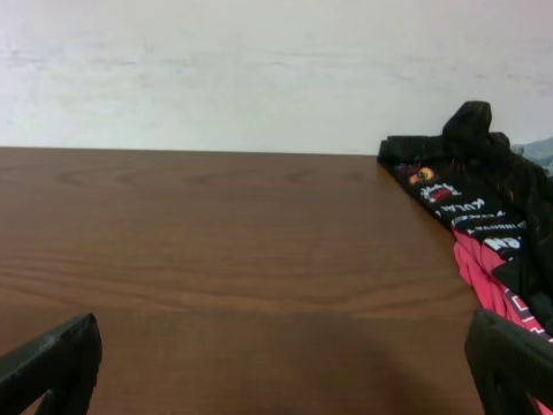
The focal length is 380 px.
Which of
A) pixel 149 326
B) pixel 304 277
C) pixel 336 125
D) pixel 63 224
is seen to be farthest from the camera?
pixel 336 125

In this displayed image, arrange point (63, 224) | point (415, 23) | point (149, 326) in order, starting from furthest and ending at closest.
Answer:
point (415, 23) → point (63, 224) → point (149, 326)

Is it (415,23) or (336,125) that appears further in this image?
(336,125)

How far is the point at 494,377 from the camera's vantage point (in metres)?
0.084

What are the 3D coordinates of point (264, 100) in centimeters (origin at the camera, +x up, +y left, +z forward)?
(16.1, 1.8, 56.6)

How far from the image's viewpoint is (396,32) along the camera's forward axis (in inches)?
20.13

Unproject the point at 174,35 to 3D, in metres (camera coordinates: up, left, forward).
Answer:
(0.242, 0.143, 0.523)

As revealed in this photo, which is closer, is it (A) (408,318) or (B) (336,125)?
(A) (408,318)

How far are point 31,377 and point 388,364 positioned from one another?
0.260 metres

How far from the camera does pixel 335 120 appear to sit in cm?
57.8

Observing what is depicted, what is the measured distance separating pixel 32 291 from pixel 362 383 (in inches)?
11.64

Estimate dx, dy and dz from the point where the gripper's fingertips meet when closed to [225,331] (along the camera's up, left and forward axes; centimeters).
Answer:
(-6.6, 4.2, 21.0)

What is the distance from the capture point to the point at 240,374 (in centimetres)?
27.1

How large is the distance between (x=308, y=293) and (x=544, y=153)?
0.446m

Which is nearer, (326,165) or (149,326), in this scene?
(149,326)

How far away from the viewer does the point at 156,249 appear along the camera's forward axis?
394 mm

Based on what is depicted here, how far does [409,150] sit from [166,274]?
394 millimetres

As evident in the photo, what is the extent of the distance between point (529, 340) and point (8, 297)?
0.390 m

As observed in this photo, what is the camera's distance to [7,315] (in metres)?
0.315

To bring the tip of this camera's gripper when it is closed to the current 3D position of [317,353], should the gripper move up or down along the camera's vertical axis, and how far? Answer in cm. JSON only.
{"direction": "down", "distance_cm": 7.8}

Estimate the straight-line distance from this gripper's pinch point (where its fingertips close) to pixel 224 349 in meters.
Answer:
0.212

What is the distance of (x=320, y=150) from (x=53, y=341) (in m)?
0.552

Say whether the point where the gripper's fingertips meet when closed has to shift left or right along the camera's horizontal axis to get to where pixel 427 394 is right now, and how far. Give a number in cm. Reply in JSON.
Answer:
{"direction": "right", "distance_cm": 10.5}

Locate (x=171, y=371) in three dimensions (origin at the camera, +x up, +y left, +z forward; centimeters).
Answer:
(-11.9, 7.6, 27.2)

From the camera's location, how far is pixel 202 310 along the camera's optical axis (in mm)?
322

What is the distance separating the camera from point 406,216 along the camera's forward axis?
459mm

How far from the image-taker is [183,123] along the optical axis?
23.23 inches
